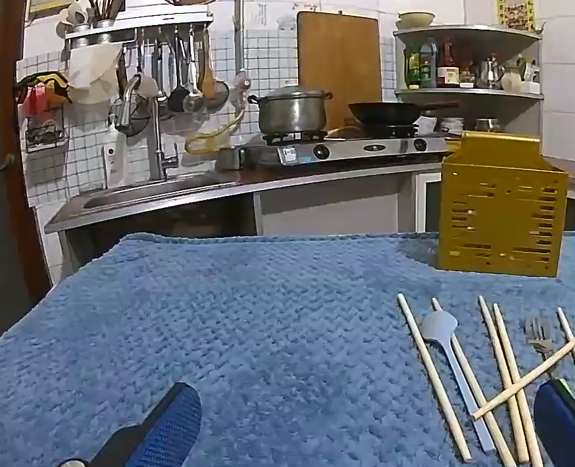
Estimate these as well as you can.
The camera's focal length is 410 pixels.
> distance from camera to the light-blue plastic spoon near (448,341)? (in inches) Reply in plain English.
11.9 inches from the camera.
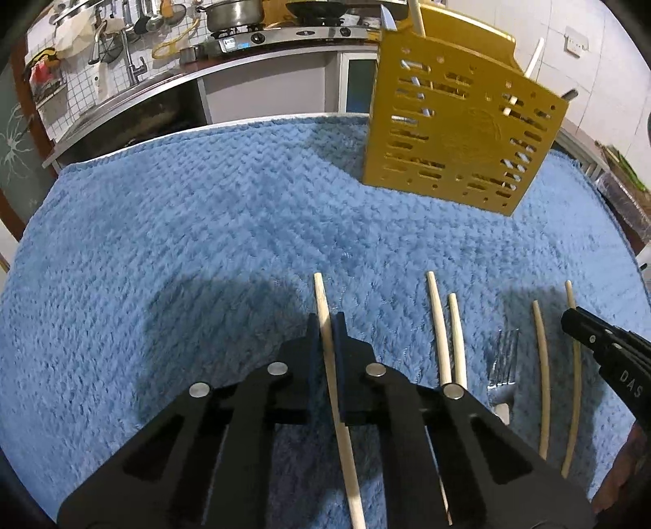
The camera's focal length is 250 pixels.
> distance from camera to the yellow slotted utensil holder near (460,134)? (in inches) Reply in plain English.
5.8 inches from the camera.
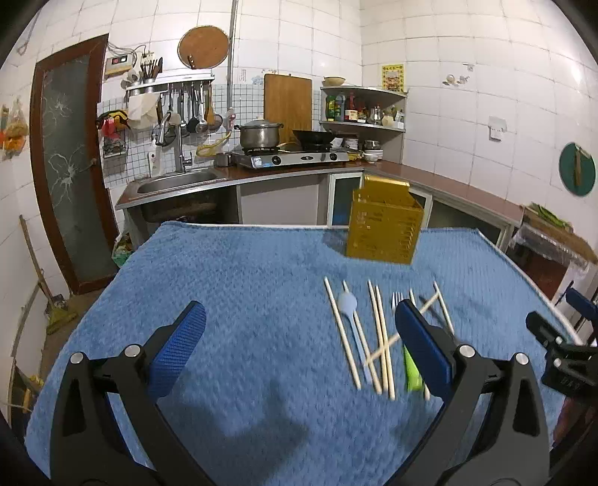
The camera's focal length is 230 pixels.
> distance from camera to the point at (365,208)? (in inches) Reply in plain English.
17.5 inches from the camera.
